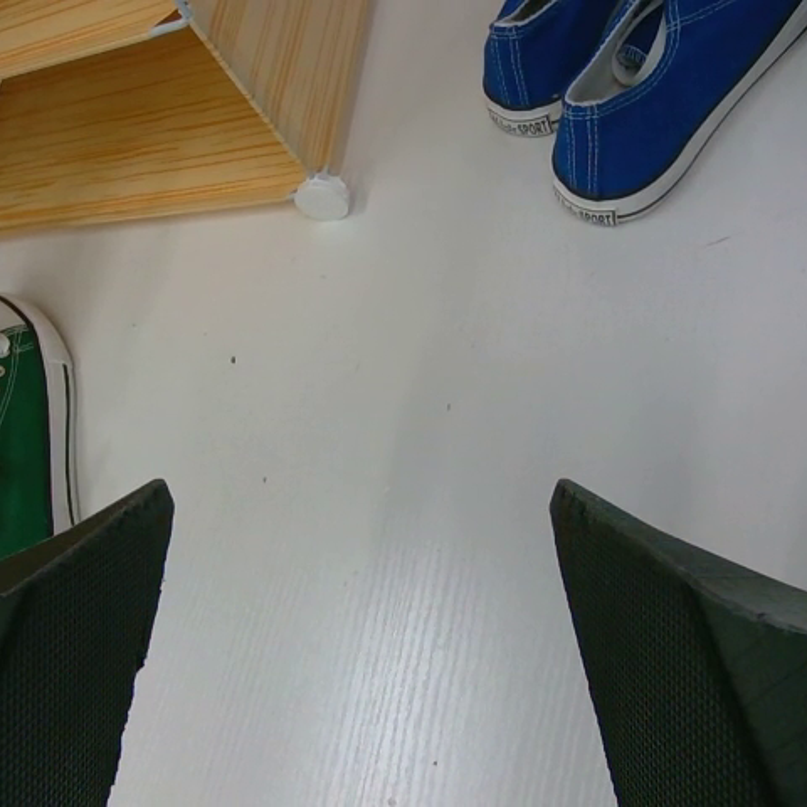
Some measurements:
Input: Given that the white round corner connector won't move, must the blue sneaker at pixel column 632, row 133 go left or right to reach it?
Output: left
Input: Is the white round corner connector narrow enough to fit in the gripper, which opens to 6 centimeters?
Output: yes
